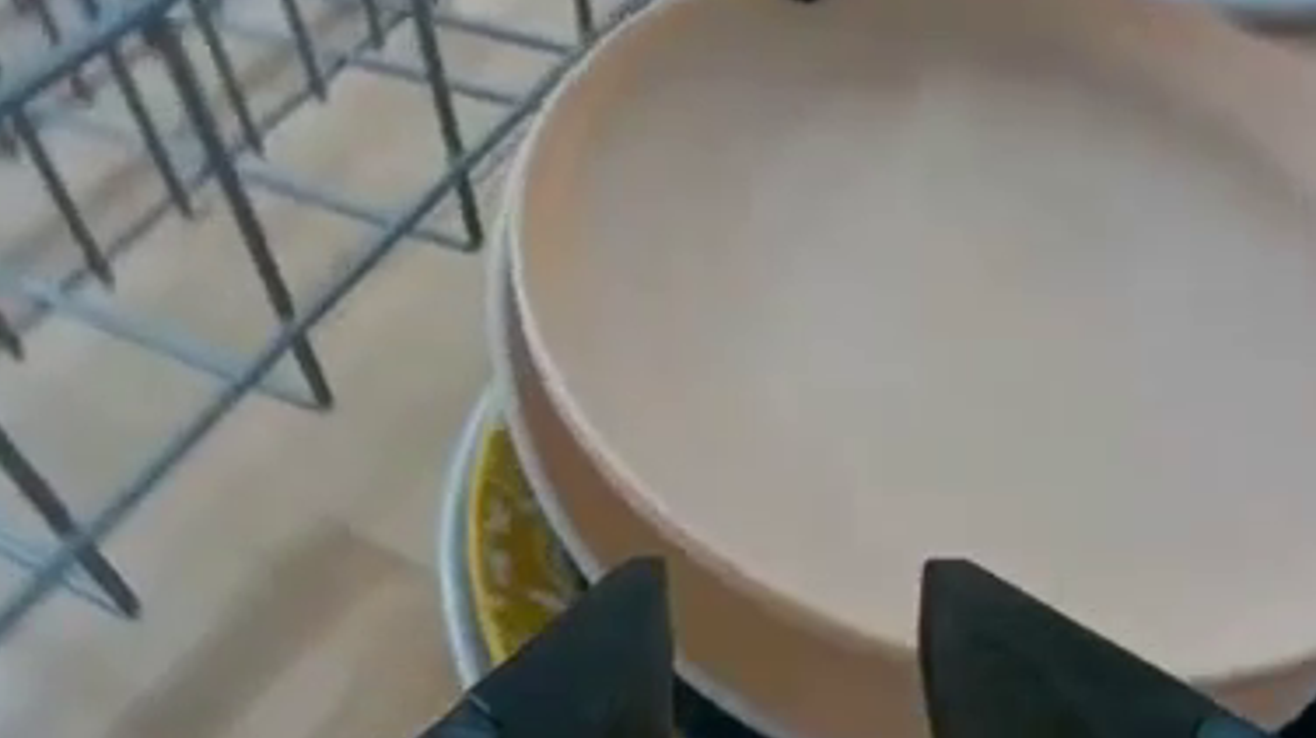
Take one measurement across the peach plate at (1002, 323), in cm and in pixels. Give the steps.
True size ≈ 18.3 cm
Edge pixels: (667, 1), (1315, 693)
Apparent size = sqrt((1315 - 667)^2 + (693 - 1)^2) = 948 px
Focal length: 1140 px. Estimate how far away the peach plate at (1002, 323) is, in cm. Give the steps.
Depth = focal length * true size / apparent size = 1140 * 18.3 / 948 = 22.0 cm
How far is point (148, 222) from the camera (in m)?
0.394
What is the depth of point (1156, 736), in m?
0.070
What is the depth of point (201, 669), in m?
0.278
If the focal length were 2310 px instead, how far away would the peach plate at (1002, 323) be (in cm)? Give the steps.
Depth = focal length * true size / apparent size = 2310 * 18.3 / 948 = 44.6 cm
